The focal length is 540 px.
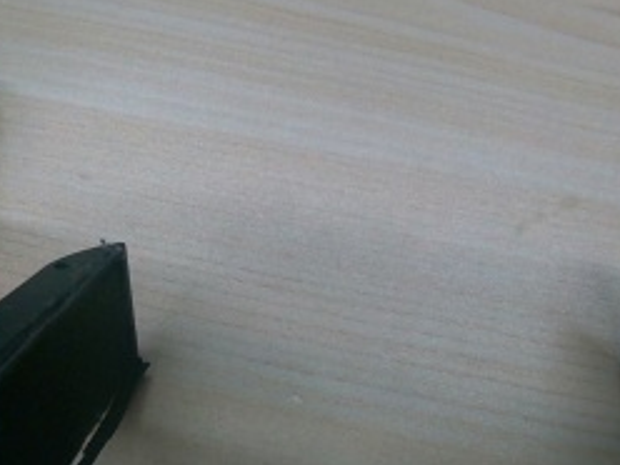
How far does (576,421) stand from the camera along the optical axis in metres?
0.09

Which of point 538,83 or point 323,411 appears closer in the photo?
point 323,411

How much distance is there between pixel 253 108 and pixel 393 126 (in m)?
0.03

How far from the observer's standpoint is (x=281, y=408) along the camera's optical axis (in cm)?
9.5

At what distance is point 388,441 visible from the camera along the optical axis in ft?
0.30

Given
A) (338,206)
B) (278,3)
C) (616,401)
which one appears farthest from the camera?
(278,3)

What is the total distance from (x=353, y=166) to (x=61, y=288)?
6.8 centimetres

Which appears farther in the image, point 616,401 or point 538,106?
point 538,106

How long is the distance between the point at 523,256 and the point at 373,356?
0.123 ft

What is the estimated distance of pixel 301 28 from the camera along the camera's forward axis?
0.14 meters

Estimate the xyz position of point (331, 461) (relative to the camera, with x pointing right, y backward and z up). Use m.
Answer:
(0.004, -0.091, -0.038)

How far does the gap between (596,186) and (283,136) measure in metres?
0.07

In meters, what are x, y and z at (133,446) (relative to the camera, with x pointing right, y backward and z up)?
(-0.030, -0.093, -0.036)

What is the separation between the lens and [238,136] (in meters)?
0.12

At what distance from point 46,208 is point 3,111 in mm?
31

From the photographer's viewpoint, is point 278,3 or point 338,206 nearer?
point 338,206

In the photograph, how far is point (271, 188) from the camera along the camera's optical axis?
0.384ft

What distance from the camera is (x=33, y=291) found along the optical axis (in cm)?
7.1

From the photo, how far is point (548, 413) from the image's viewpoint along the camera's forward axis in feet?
0.31

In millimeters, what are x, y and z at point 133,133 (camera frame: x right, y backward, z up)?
(-40, -125, 22)

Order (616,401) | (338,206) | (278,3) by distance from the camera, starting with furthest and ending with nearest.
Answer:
(278,3)
(338,206)
(616,401)

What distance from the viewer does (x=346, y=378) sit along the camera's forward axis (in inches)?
3.83
